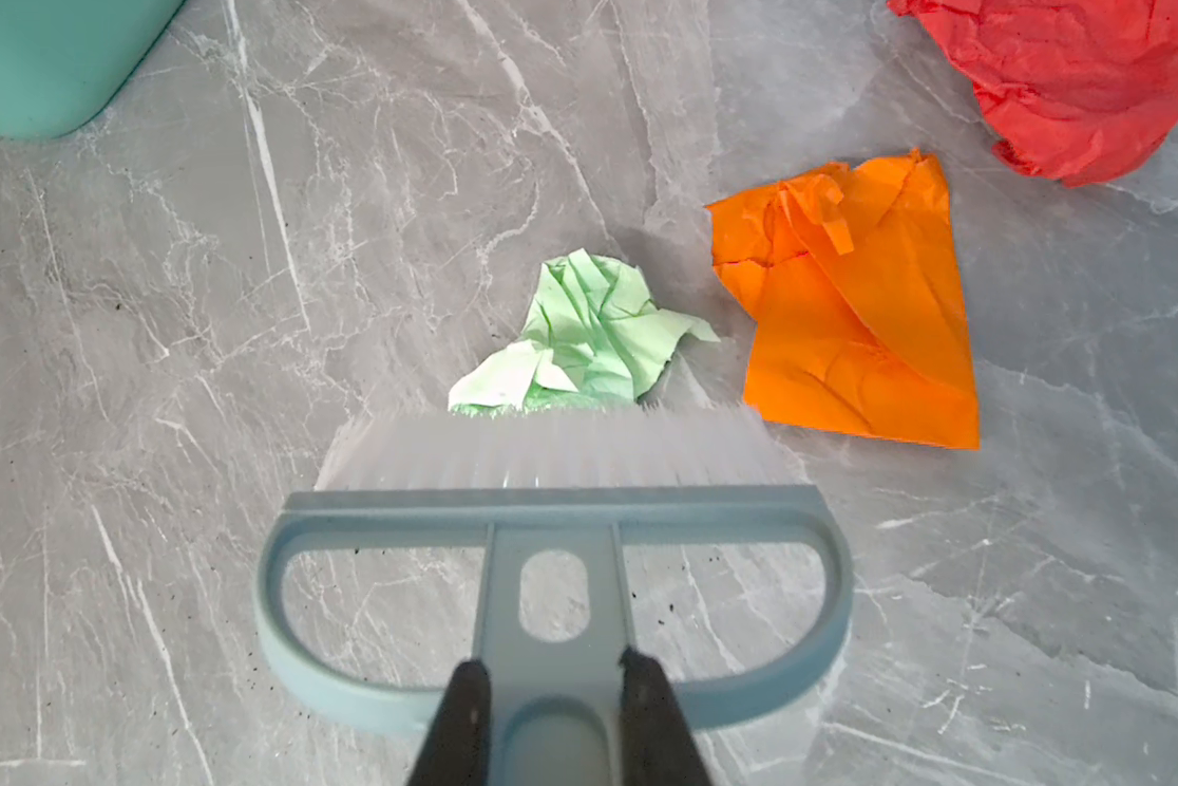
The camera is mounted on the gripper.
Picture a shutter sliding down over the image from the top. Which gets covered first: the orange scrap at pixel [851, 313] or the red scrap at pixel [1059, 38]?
The red scrap
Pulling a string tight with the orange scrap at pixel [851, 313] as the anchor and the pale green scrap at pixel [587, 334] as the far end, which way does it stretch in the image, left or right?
Left
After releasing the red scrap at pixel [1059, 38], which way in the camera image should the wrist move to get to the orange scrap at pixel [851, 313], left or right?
Left
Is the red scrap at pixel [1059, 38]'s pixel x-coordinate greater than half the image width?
Yes
